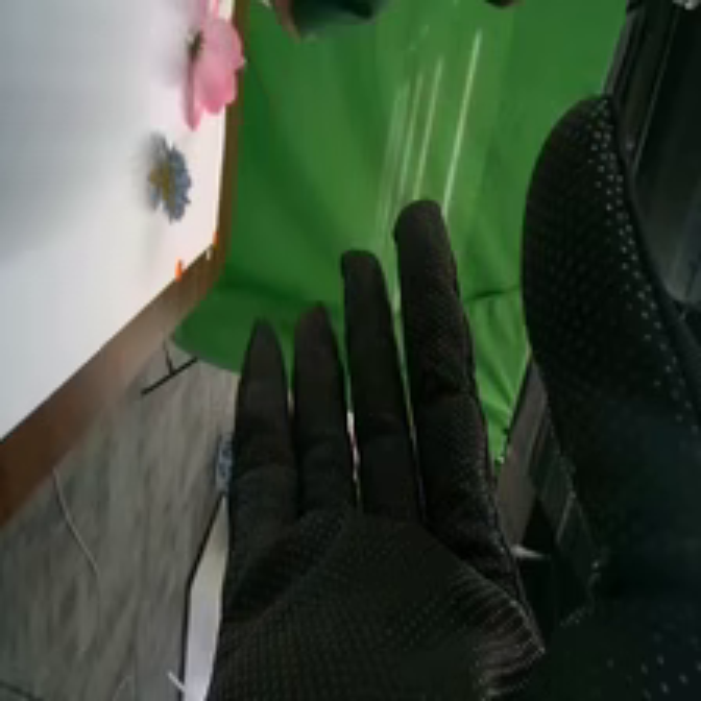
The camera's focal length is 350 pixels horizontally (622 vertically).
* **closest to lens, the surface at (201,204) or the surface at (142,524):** The surface at (201,204)
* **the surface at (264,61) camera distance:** 4 ft
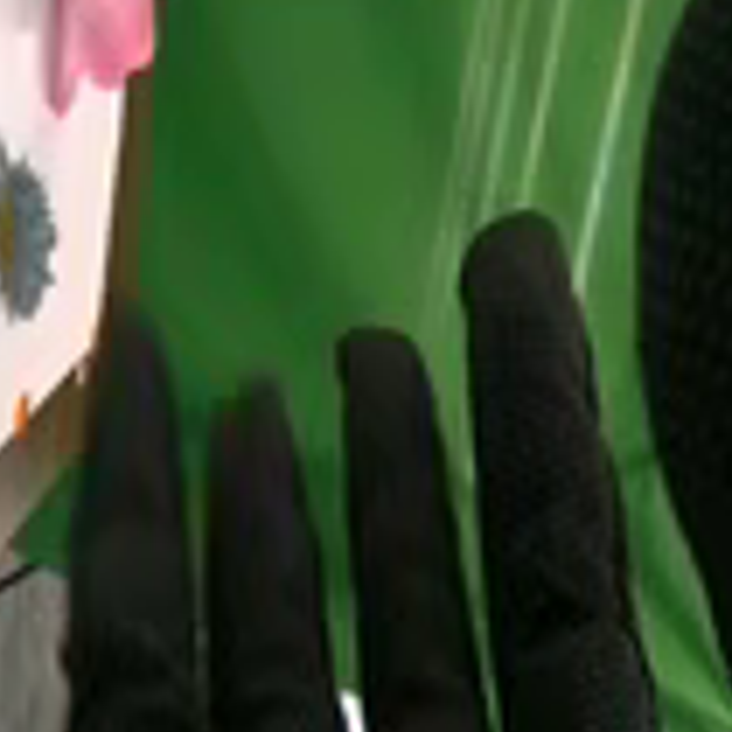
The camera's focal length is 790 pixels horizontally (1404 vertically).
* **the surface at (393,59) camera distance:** 4 ft
